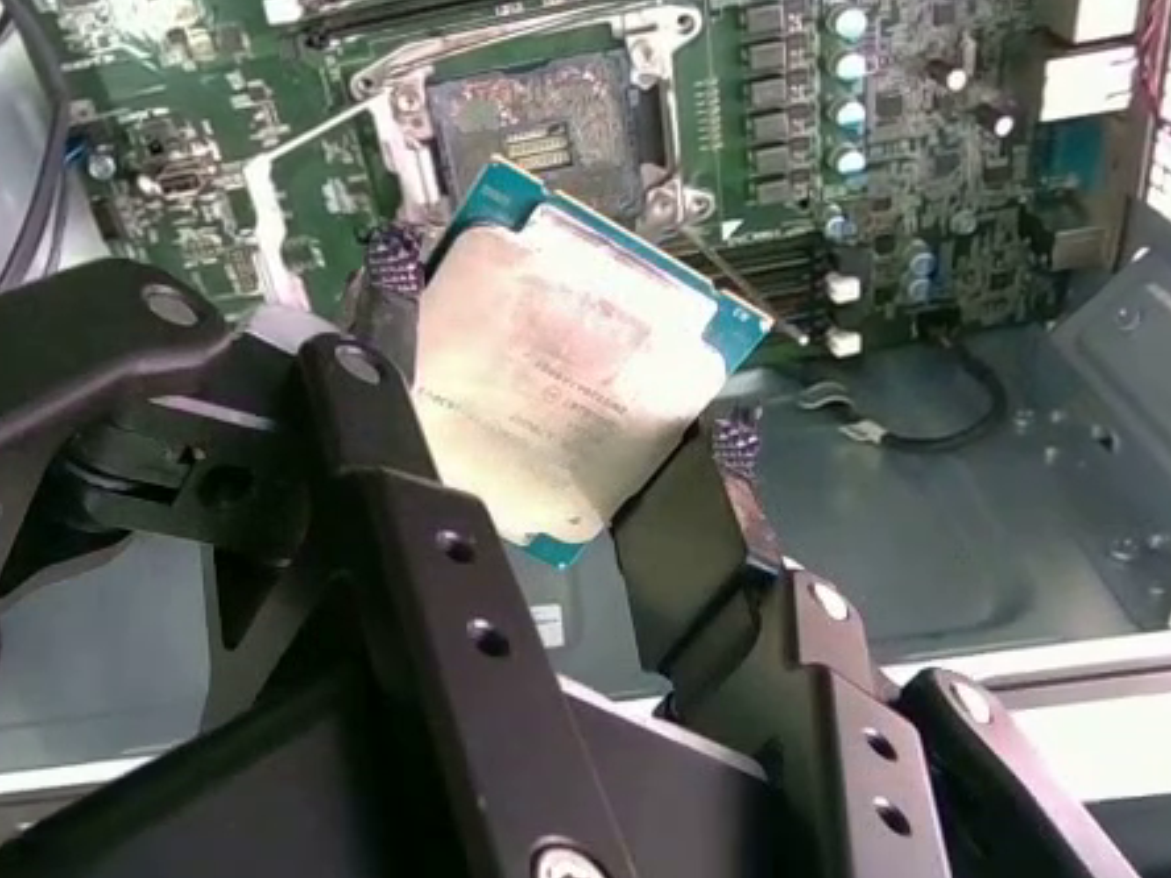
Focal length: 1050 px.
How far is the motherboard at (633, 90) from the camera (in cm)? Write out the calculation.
True size: about 29.6 cm
Edges: (75, 90), (1127, 90)
Apparent size = 1127 - 75 = 1052 px
Depth = focal length * true size / apparent size = 1050 * 29.6 / 1052 = 29.5 cm
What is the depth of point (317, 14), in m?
0.291
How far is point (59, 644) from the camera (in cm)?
31.4
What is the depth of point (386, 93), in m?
0.301
